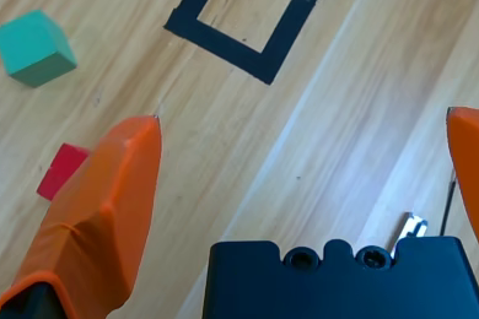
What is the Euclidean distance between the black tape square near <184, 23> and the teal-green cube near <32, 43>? 11.8 cm
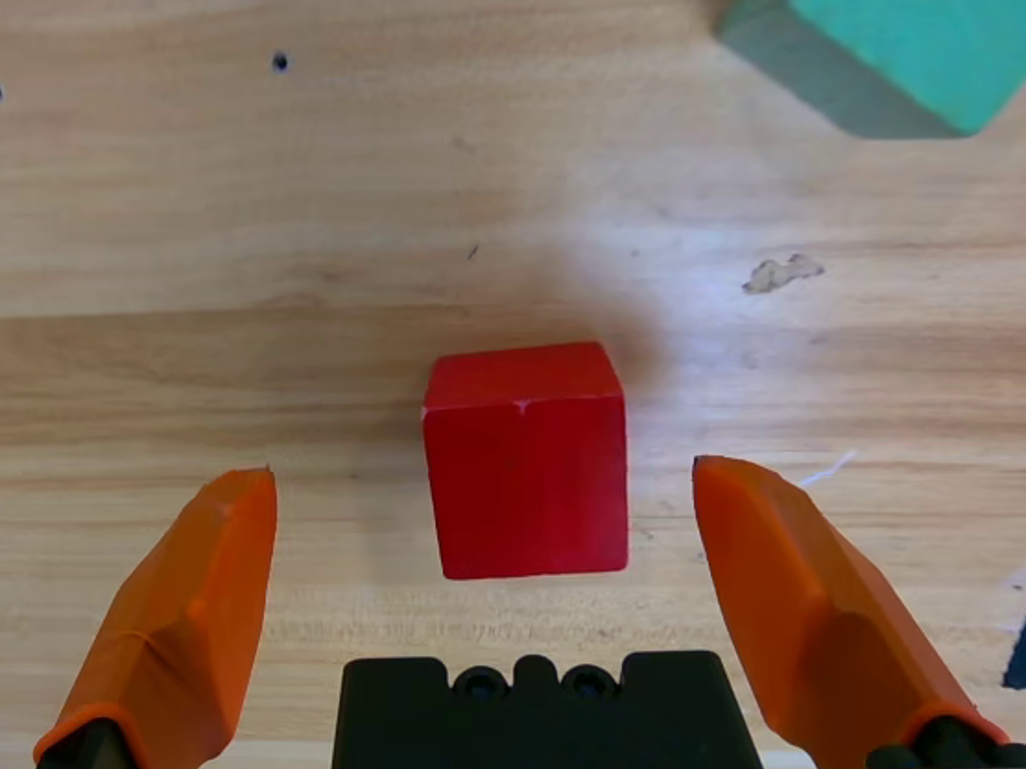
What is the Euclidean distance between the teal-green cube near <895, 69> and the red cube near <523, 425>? 8.4 cm
